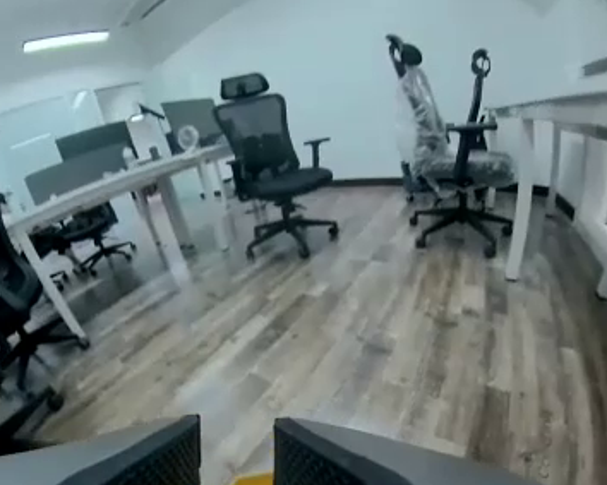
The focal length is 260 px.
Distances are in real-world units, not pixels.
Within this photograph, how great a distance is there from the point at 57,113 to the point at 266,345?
4491mm

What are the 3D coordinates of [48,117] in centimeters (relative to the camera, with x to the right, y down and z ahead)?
(-346.7, -207.1, 256.3)

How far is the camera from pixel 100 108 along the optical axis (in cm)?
327.8

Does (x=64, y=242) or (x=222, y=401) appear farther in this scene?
(x=64, y=242)

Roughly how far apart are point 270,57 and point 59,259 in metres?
3.858

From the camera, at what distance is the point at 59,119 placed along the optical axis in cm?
270.3

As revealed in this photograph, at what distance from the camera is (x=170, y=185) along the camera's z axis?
80.28 inches

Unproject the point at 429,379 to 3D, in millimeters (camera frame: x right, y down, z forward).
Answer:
(407, 397, 727)

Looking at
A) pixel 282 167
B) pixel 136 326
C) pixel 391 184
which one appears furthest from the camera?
pixel 391 184

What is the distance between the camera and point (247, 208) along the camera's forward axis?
124.41 inches

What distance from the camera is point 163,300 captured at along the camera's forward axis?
136.6cm

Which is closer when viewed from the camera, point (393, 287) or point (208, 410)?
point (208, 410)

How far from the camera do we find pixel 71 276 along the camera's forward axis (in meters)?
2.138

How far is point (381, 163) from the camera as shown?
295.6 cm

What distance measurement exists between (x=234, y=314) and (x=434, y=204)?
1.739 m

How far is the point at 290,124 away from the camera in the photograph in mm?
3263

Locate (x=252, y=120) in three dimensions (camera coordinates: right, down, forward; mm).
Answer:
(-319, -861, 1775)

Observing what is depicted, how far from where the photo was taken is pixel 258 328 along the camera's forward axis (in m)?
1.047

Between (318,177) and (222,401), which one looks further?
(318,177)

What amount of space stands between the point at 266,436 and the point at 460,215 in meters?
1.587

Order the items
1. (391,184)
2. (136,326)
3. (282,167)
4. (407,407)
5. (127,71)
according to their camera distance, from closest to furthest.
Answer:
(407,407) < (136,326) < (282,167) < (391,184) < (127,71)

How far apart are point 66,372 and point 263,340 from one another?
40.05 inches

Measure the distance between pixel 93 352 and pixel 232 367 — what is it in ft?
2.677
